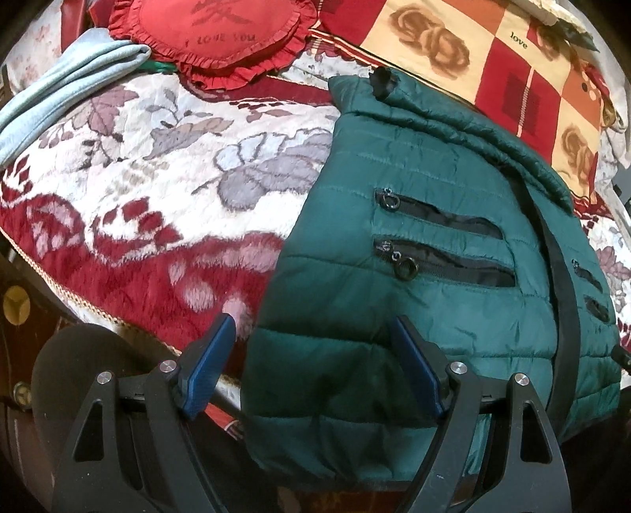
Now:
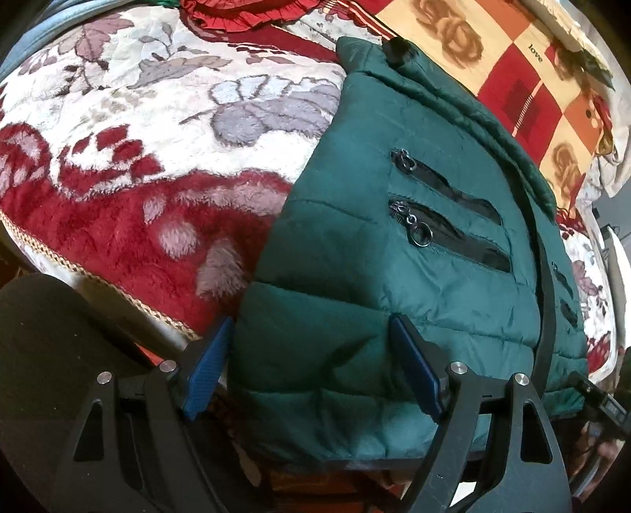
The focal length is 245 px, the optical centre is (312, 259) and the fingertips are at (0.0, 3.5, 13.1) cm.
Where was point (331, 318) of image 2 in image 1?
[324, 355]
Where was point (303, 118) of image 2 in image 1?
[295, 175]
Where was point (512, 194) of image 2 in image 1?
[516, 201]
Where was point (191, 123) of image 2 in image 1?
[201, 192]
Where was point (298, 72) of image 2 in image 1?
[293, 125]
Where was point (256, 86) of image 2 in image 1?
[254, 147]
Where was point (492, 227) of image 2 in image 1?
[491, 244]
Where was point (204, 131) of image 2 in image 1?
[212, 199]
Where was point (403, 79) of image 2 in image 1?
[391, 110]
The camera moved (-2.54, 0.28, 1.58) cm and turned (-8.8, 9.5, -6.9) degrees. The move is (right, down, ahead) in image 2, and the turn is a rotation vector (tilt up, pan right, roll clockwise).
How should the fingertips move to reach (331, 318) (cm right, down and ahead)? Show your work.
In image 1: (324, 355)
Lens distortion: small
With the camera's turn undone = (324, 355) rotated by (8.8, -9.5, 6.9) degrees = (275, 313)
Disparity in x = 275 - 331 = -56 px
Pixels from centre = 275 - 312 = -37 px
Depth = (focal length * move right - pixels from centre * move ahead) / disparity = (245 * (-2.54) - (-37) * 1.58) / (-56) = (-622.3 - (-58.46)) / (-56) = -563.84 / (-56) = 10.1 cm
Right of the camera = (x - centre x) * depth / focal length = (331 - 312) * 10.1 / 245 = 0.8 cm
Down from the camera = (y - centre y) * depth / focal length = (318 - 259) * 10.1 / 245 = 2.4 cm
From the fingertips = (right, down, depth) - fingertips = (0.8, 2.4, 10.1) - (0.0, 3.5, 13.1) = (0.8, -1.1, -3.0) cm
Between the fingers? maybe
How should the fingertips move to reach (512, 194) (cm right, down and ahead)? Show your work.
In image 1: (516, 201)
Lens distortion: too large to triangulate
Depth: about 18.6 cm
Right of the camera: about 21.0 cm
Down from the camera: about -6.8 cm
From the fingertips = (right, down, depth) - fingertips = (21.0, -6.8, 18.6) - (0.0, 3.5, 13.1) = (21.0, -10.3, 5.5) cm
Between the fingers? no
